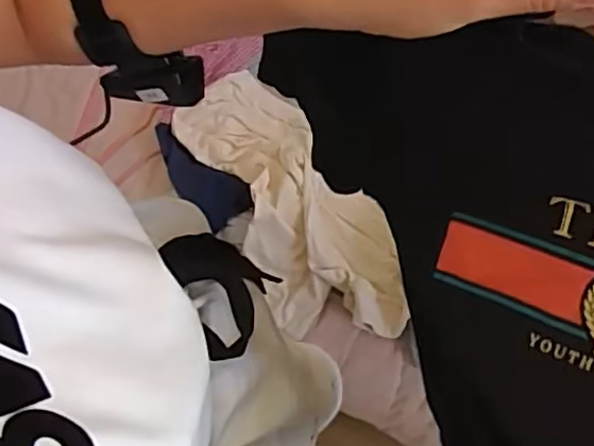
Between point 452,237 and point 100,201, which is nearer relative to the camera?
point 100,201

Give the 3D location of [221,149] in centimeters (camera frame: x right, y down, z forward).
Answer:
(-11.7, -11.4, 99.5)

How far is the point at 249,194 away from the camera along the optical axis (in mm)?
962

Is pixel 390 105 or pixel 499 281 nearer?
pixel 499 281

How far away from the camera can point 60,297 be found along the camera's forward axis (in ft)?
1.040

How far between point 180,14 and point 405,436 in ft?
2.570

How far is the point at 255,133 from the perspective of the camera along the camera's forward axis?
3.334 feet

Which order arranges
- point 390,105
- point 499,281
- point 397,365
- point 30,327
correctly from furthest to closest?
point 397,365 > point 390,105 > point 499,281 > point 30,327

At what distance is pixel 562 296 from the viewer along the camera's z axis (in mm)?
396

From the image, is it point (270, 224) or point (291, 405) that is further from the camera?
point (270, 224)

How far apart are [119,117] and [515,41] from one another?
699 millimetres

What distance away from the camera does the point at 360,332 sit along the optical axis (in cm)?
94.8

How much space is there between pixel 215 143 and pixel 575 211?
2.257 feet

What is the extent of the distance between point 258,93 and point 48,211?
0.723 meters

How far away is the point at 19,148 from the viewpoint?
0.345 metres

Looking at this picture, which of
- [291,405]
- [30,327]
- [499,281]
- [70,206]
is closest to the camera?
[30,327]

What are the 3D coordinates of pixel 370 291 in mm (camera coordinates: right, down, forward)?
(107, 100, 940)

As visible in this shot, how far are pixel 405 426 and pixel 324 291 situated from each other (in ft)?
0.764

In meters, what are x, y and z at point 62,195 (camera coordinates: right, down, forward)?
(-0.132, -0.015, 0.362)

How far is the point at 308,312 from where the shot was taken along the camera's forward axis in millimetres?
952

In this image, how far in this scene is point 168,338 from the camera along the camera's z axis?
0.353 m

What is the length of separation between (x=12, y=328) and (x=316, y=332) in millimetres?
685

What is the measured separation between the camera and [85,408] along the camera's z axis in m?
0.291
